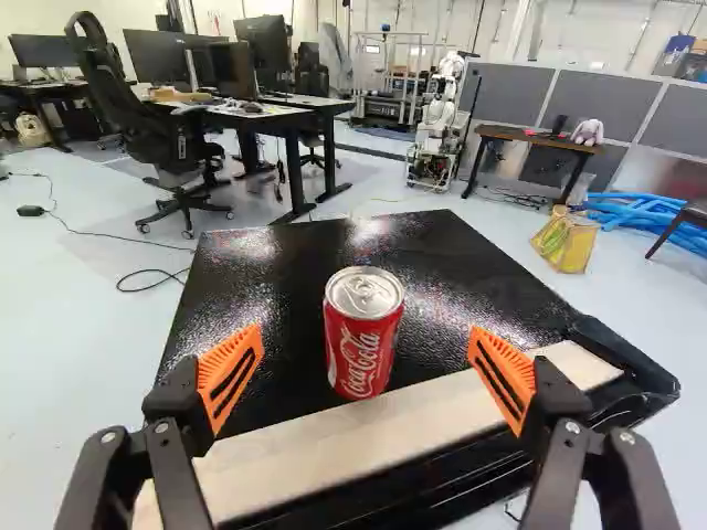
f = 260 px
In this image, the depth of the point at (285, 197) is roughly 2586 millimeters.
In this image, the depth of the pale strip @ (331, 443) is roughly 199 millimeters.
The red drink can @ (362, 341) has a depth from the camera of 183 millimeters.
